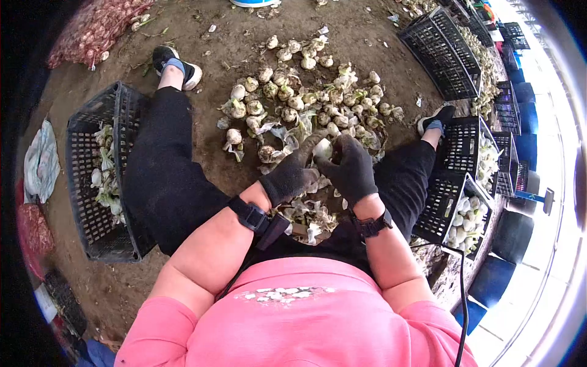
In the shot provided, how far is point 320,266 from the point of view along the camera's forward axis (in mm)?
283

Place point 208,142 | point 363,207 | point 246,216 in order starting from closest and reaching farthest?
point 246,216 → point 363,207 → point 208,142

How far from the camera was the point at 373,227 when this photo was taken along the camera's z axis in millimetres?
306

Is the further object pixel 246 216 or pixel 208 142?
pixel 208 142

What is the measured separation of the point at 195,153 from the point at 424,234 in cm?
85.1

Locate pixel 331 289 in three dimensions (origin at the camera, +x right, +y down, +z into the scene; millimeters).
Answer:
(37, 126, 211)

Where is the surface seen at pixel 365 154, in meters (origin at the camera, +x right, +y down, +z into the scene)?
(0.109, -0.060, 0.312)

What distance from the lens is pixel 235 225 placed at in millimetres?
266

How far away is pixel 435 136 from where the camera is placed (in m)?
0.585

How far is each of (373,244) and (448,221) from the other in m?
0.426

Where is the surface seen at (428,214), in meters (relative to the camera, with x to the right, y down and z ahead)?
(0.493, 0.098, 0.611)

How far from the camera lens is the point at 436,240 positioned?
509mm

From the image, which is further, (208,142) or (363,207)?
(208,142)

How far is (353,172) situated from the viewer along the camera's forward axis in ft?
1.051

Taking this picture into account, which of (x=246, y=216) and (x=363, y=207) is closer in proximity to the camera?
(x=246, y=216)

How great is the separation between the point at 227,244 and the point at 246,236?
0.035 metres

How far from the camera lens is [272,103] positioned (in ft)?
1.725

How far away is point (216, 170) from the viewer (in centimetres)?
52.9

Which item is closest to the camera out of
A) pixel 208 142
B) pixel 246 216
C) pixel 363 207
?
pixel 246 216

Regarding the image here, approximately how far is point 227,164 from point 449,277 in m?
1.352

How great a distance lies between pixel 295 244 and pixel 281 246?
3.5 cm

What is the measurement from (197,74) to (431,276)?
145.6 cm

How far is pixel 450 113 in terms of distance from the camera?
0.601 meters
